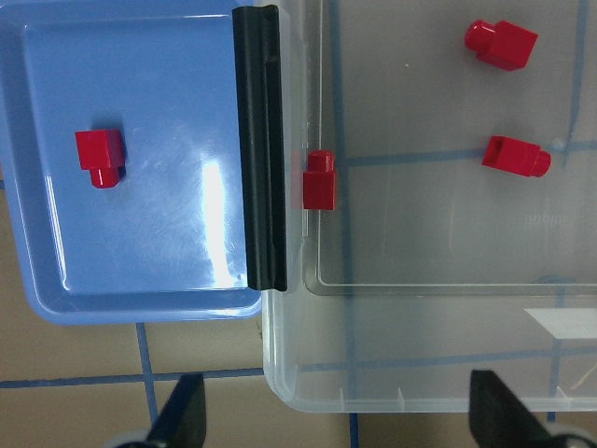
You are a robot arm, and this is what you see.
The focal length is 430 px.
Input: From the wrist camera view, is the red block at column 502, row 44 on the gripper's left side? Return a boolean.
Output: false
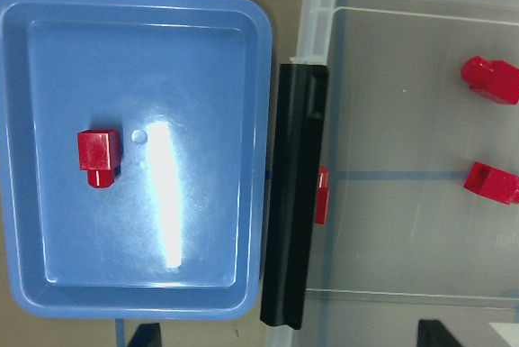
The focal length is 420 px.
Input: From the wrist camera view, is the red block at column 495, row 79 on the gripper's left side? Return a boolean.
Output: false
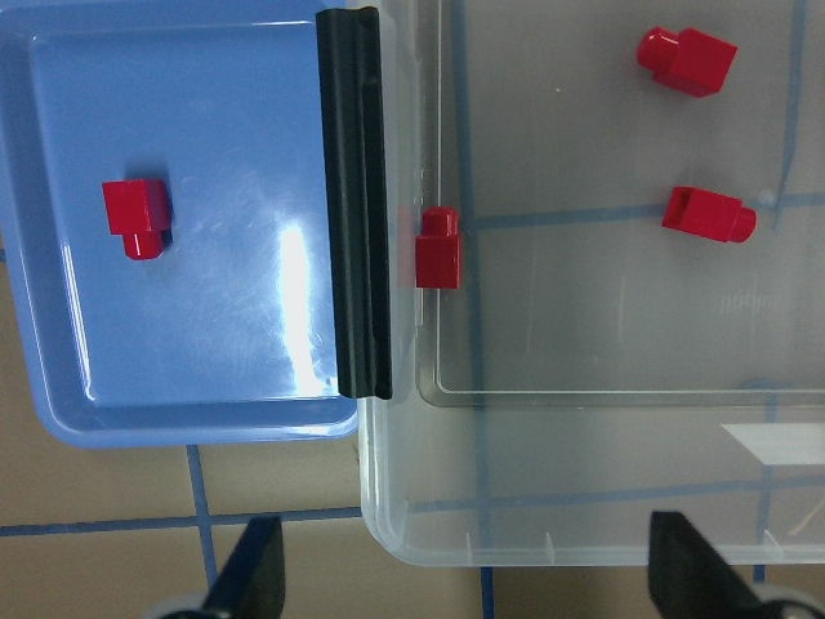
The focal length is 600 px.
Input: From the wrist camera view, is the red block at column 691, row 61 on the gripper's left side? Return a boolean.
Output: false
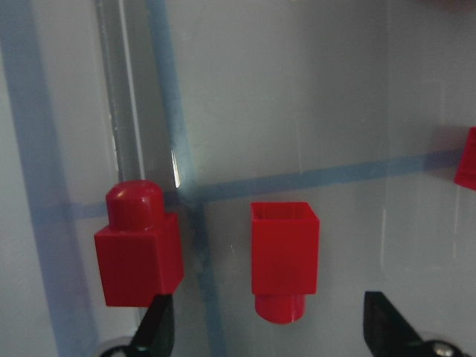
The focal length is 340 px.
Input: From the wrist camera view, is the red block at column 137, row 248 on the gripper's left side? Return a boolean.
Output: true
